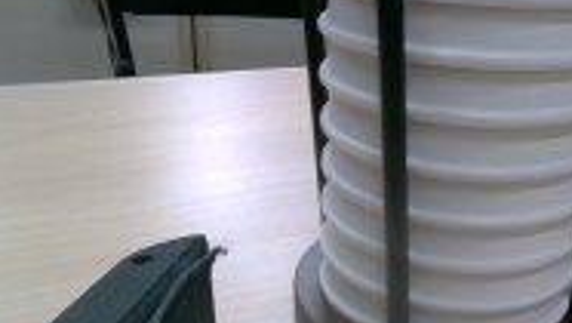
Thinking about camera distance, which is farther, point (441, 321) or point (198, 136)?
point (198, 136)

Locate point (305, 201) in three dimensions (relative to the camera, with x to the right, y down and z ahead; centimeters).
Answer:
(1.0, 1.9, 31.9)

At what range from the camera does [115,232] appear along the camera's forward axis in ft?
0.960

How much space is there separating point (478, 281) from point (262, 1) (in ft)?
3.083

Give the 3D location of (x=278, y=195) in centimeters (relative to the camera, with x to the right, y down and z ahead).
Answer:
(-0.2, 1.7, 32.7)

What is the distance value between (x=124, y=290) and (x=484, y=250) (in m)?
0.119

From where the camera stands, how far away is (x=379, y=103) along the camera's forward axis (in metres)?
0.166

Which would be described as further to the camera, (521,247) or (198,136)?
(198,136)

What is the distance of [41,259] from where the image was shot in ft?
0.891

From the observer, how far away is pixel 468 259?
0.178 m

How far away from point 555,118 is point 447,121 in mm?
28

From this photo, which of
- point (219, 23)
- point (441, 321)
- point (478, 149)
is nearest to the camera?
point (478, 149)

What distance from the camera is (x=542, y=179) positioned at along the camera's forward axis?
170 mm

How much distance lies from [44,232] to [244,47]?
135.7 cm

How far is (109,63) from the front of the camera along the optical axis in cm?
152.2

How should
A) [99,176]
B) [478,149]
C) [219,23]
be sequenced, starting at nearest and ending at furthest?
[478,149] → [99,176] → [219,23]

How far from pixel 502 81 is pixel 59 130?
311 millimetres

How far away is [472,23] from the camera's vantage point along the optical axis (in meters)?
0.155

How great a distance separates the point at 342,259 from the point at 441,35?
0.256 feet

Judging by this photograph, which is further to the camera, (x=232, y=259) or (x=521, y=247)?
(x=232, y=259)

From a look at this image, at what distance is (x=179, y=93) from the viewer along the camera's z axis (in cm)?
48.4

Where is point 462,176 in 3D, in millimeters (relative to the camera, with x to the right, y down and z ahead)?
(45, 4, 167)

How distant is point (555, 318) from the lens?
0.641ft
